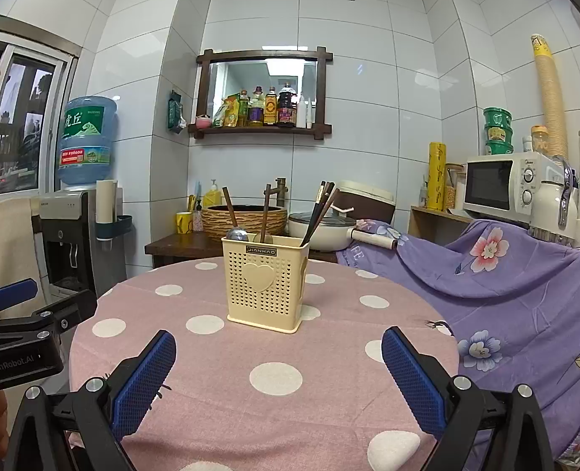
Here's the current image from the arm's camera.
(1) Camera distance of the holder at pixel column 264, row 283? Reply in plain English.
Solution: The distance from the camera to the holder at pixel column 264, row 283 is 16.3in.
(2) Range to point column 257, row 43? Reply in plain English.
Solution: In this image, the depth of point column 257, row 43 is roughly 47.9in.
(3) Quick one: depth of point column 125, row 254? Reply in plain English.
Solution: The range from the camera to point column 125, row 254 is 41.1in.
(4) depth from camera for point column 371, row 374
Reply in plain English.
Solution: Point column 371, row 374 lies at roughly 12.3in from the camera.
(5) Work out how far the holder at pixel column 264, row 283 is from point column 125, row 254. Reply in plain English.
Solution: The vector from the holder at pixel column 264, row 283 to point column 125, row 254 has a length of 38.2in.
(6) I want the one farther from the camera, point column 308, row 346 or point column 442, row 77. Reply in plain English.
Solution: In this photo, of point column 308, row 346 and point column 442, row 77, the more distant one is point column 442, row 77.
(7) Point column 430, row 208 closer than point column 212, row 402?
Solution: no
